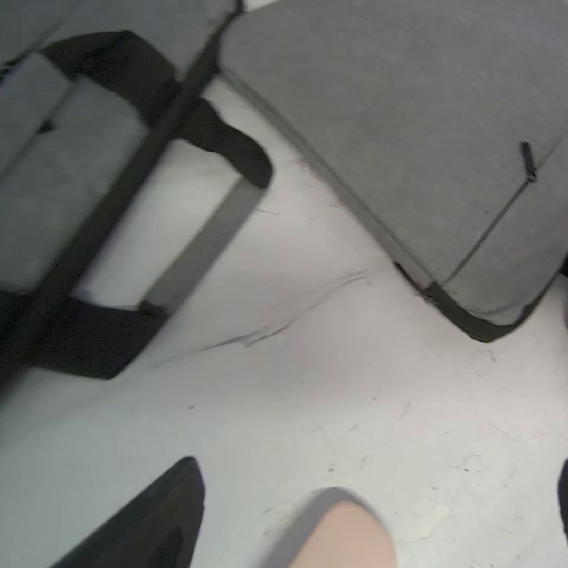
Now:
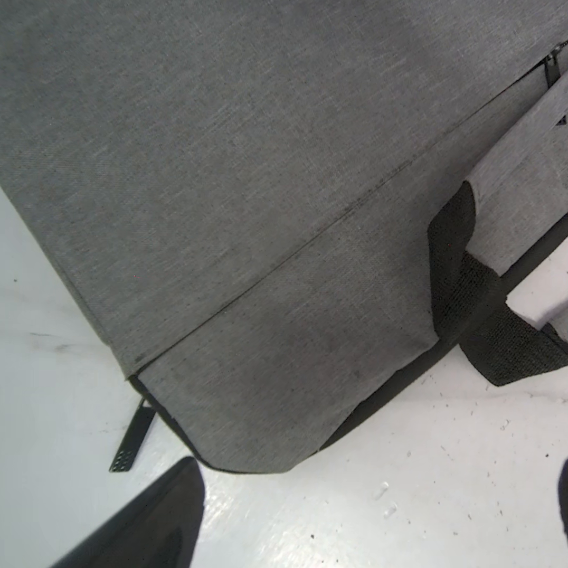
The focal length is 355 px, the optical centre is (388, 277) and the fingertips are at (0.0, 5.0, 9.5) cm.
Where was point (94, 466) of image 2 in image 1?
out of view
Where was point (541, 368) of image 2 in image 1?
[145, 339]
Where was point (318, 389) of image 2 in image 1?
out of view
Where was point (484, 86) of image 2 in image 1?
out of view
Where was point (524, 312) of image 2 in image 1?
[119, 301]
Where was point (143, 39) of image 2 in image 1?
out of view
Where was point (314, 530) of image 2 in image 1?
out of view
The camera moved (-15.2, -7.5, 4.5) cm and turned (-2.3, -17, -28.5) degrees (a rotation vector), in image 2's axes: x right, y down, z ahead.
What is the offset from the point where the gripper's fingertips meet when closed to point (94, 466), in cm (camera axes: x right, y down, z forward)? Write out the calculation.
In image 1: out of view, so can't triangulate
Depth by eye ~ 15.5 cm
Right of the camera ~ -12.8 cm
Down from the camera ~ 7.8 cm
Offset = (right, down, depth) - fingertips = (-12.8, 7.8, 15.5) - (0.0, 5.0, 9.5) = (-12.8, 2.8, 6.0) cm
Between the fingers? no
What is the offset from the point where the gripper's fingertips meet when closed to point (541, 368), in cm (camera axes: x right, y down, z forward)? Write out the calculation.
In image 1: (145, 339)
Lens distortion: small
Without the rotation = (145, 339) rotated by (2.3, 17, 28.5) degrees = (277, 235)
Shift in x = 277 - 541 = -264 px
Pixels from centre = 277 - 388 = -111 px
Depth = (focal length * move right - pixels from centre * move ahead) / shift = (355 * (-15.2) - (-111) * 4.5) / (-264) = (-5396 - (-499.5)) / (-264) = -4896.5 / (-264) = 18.5 cm
Right of the camera ~ 8.1 cm
Down from the camera ~ 4.5 cm
Offset = (right, down, depth) - fingertips = (8.1, 4.5, 18.5) - (0.0, 5.0, 9.5) = (8.1, -0.5, 9.0) cm
Between the fingers? no
